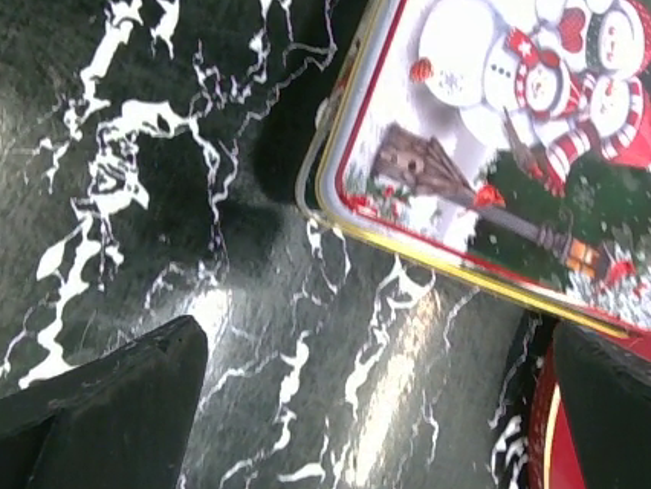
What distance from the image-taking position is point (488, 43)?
0.744 ft

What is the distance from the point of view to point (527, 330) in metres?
0.33

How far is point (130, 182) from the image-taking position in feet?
0.82

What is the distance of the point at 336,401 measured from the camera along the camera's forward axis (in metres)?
0.29

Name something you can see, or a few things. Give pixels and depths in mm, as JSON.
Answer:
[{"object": "desk", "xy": [98, 115], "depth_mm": 244}]

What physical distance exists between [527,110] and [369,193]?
7.6cm

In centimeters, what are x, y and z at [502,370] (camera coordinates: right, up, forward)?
(10.0, -7.1, 32.7)

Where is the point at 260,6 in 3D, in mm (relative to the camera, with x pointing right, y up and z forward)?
(-27, 101, 259)

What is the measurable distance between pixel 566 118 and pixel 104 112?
186mm

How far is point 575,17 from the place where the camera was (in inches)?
9.33

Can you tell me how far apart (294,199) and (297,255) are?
2.6cm

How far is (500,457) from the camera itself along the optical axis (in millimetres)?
335

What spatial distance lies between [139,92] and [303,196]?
7.7 cm

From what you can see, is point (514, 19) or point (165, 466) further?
point (514, 19)

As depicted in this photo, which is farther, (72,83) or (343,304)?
(343,304)

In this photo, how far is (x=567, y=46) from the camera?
0.778ft

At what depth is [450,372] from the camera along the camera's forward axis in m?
0.32
